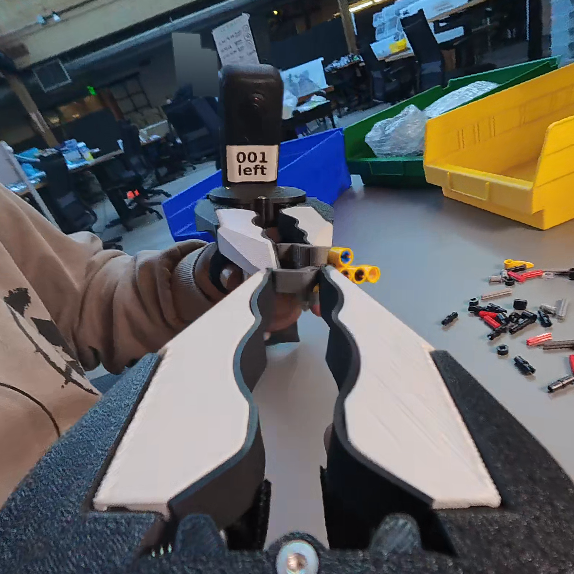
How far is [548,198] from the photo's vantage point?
0.361m

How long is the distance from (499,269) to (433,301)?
7.0 centimetres

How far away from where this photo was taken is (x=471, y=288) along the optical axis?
1.117 ft

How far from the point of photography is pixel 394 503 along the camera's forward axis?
0.063m

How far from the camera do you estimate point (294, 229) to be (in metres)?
0.233

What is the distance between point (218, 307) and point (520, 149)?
1.921ft

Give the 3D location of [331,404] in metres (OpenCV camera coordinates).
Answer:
(0.033, 0.086, 0.275)

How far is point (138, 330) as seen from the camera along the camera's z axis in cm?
39.3

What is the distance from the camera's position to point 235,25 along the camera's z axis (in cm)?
213.9

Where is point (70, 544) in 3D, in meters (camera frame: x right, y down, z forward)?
(-0.031, 0.038, 0.056)

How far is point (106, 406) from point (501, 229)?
43.5 centimetres

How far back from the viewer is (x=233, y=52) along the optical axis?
2.225 m

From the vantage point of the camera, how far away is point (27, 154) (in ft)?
16.638

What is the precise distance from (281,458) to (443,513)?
20.6 cm

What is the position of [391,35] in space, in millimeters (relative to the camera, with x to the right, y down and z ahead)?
(1292, -3032, 4930)

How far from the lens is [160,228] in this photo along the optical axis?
4328 millimetres

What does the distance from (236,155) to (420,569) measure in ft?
0.967
